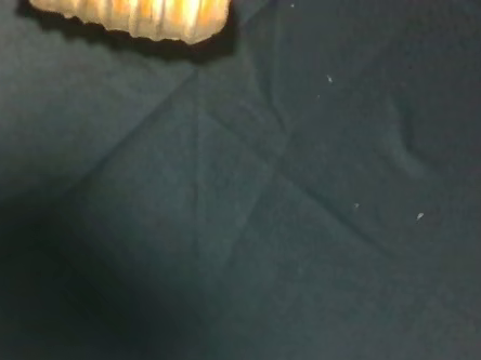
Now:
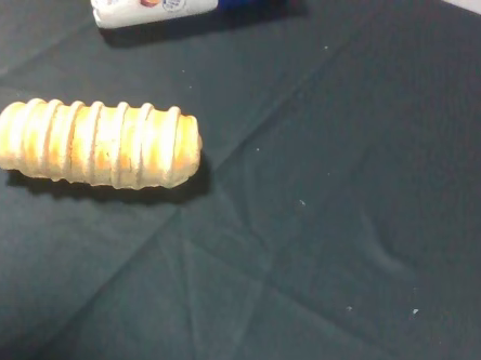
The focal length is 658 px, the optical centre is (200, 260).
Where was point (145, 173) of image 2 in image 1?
[166, 25]
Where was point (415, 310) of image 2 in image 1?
[420, 214]
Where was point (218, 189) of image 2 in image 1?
[242, 51]
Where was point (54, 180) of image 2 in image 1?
[66, 16]
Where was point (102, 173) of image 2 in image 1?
[119, 17]
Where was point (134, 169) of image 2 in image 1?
[155, 19]
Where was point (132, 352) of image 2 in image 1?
[136, 224]
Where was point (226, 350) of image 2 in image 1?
[228, 234]
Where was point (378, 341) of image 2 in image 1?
[377, 242]
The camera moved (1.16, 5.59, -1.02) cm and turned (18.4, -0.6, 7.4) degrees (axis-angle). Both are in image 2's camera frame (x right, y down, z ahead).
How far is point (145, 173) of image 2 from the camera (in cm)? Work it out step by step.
In image 1: (166, 25)
Lens distortion: small
Without the rotation = (166, 25) rotated by (-18.4, 0.6, -7.4) degrees = (160, 251)
Shift in y = 251 - 173 = 78 px
Pixels from centre = 251 - 260 = -9 px
Depth = (focal length * move down - pixels from centre * move ahead) / shift = (658 * 5.59 - (-9) * (-1.02)) / 78 = (3678.22 - 9.18) / 78 = 3669.04 / 78 = 47.0 cm
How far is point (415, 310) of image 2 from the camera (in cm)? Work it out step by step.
In image 1: (420, 214)
Lens distortion: small
Without the rotation = (420, 214) rotated by (-18.4, 0.6, -7.4) degrees = (439, 399)
Shift in y = 399 - 310 = 89 px
Pixels from centre = 399 - 260 = 139 px
Depth = (focal length * move down - pixels from centre * move ahead) / shift = (658 * 5.59 - 139 * (-1.02)) / 89 = (3678.22 - (-141.78)) / 89 = 3820 / 89 = 42.9 cm
